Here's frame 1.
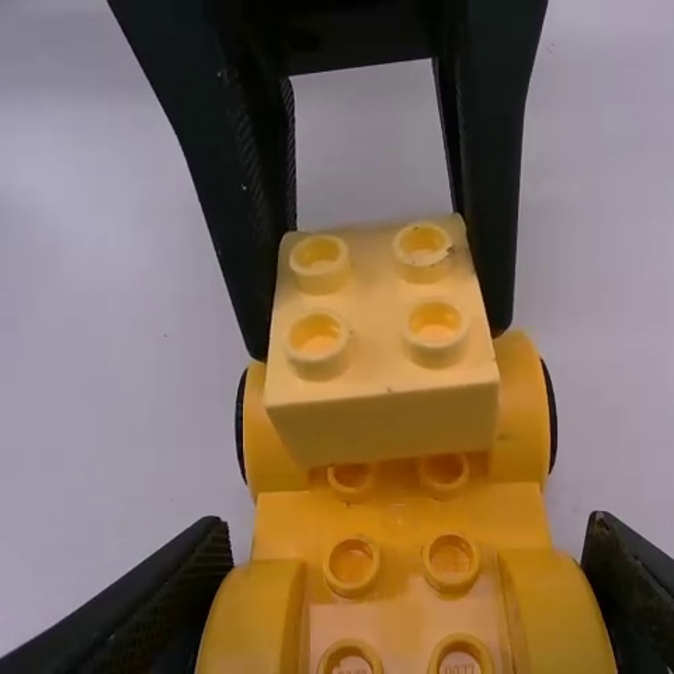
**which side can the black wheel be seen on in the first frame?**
right

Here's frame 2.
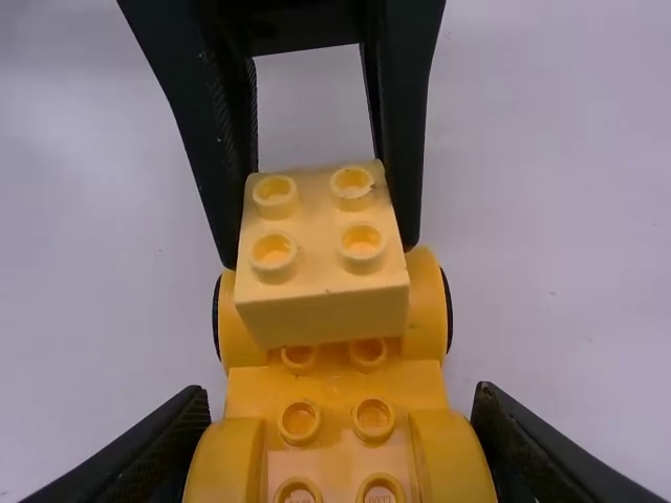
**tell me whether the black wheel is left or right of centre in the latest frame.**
right

